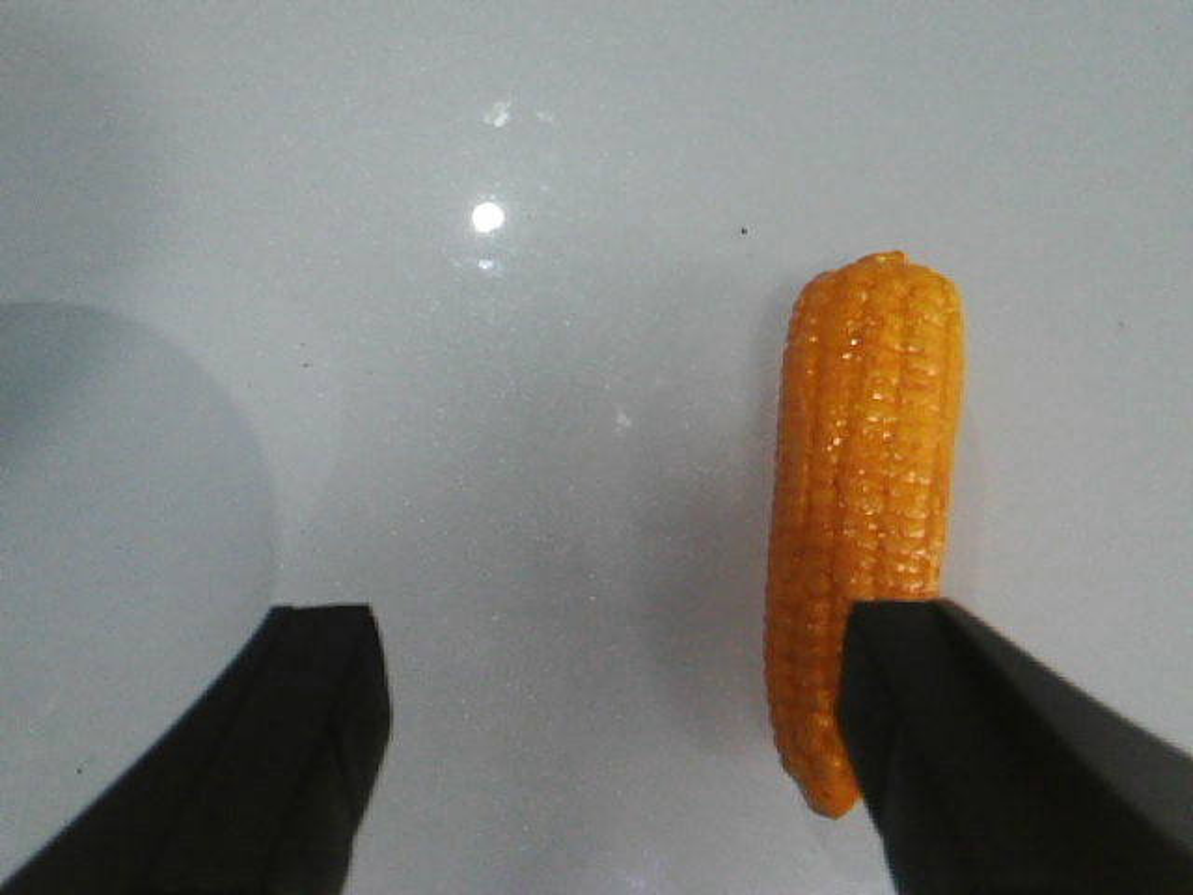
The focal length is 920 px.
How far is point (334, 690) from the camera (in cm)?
9.2
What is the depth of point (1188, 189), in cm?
27.2
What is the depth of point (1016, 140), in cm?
28.2
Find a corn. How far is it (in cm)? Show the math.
Position in the image: (871, 362)
Edges: (772, 526), (943, 540)
Size in the image = sqrt((943 - 772)**2 + (540 - 526)**2) = 172 px
Actual size ~ 3.9 cm
Depth = focal length * actual size / size in the image = 920 * 3.9 / 172 = 20.9 cm
